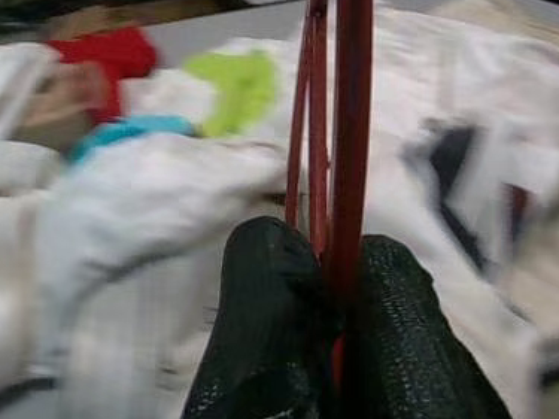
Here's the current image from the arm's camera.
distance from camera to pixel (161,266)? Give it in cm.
The depth is 25.1 centimetres.
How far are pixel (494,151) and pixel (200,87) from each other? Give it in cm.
Estimated: 25.2 centimetres.
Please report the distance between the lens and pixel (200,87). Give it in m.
Its depth is about 0.469 metres.
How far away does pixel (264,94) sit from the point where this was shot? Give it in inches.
It's 17.6 inches away.
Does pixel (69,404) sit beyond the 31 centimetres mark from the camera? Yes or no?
No
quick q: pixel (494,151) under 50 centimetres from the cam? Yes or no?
Yes
